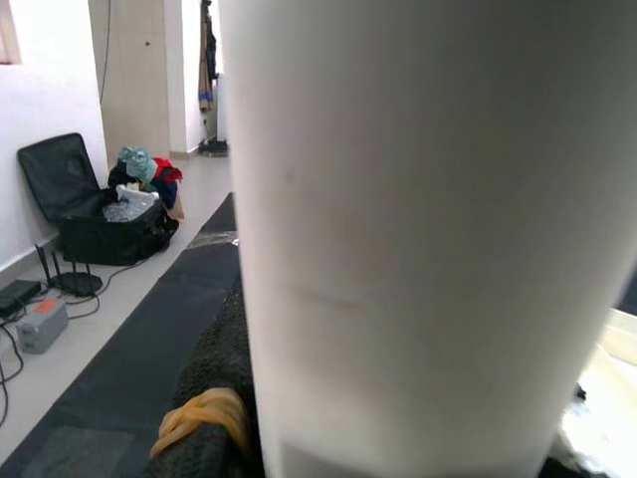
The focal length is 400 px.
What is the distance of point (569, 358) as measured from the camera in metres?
0.063

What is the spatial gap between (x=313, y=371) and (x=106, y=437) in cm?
31.1

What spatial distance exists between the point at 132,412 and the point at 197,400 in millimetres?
305

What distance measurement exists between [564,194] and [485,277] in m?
0.014

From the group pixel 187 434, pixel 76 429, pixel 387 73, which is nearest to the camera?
pixel 387 73

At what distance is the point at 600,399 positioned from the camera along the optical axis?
35.8 centimetres

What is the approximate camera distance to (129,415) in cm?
31.8

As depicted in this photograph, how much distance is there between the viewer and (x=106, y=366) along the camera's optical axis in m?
0.363

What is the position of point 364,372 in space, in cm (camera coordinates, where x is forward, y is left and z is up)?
(6.2, -0.7, -2.2)

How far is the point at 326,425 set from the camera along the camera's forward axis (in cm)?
6.8

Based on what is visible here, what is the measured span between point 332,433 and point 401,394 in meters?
0.015

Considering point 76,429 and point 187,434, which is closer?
point 187,434

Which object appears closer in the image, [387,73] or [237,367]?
[387,73]

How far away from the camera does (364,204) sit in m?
0.050

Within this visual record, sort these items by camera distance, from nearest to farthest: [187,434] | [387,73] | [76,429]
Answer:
[387,73] < [187,434] < [76,429]

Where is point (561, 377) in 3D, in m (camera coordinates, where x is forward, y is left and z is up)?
(0.066, -0.039, -0.024)

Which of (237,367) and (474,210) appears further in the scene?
(237,367)

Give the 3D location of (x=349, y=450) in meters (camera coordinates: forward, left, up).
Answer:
(0.070, -0.005, -0.038)

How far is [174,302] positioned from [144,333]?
5.8 cm

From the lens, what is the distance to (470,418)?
6.5cm

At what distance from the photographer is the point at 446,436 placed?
6.7cm

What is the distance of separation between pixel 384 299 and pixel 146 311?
17.45 inches

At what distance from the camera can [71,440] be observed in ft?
0.967
